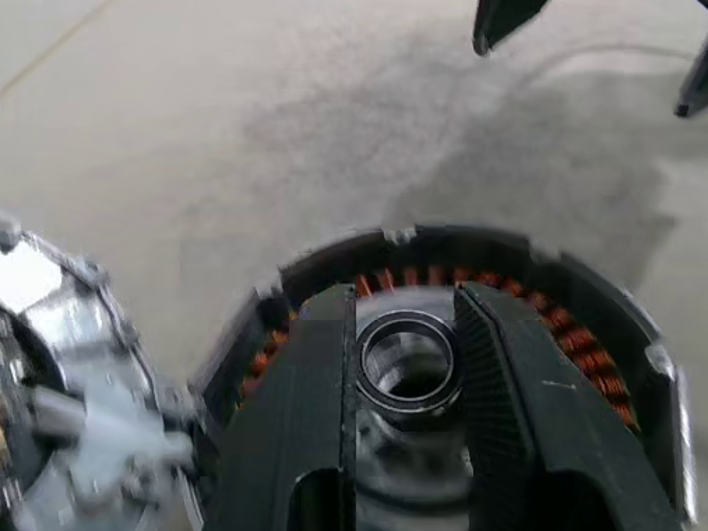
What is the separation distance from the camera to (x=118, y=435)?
0.10 m

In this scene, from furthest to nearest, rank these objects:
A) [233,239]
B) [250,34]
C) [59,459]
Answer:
[250,34]
[233,239]
[59,459]

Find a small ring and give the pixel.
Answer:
(408, 361)

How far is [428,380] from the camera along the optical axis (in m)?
0.10

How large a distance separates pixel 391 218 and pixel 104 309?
0.328 ft

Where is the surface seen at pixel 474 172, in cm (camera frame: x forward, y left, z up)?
(19.8, -4.3, 3.4)

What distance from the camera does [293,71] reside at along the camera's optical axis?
280 mm

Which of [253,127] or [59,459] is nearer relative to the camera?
[59,459]

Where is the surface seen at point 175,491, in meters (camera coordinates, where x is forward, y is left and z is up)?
(0.099, 0.032, -0.040)

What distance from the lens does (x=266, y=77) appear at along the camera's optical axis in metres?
0.28

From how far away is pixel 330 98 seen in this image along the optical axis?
25.4cm

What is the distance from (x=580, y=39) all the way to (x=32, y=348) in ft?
0.87

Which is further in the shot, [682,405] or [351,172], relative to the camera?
[351,172]

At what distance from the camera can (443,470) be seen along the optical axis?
9.4 cm

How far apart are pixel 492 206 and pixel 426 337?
0.09 meters

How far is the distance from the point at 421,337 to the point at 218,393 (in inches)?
1.71

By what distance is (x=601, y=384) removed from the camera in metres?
0.11

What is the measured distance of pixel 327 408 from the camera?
6.6 centimetres
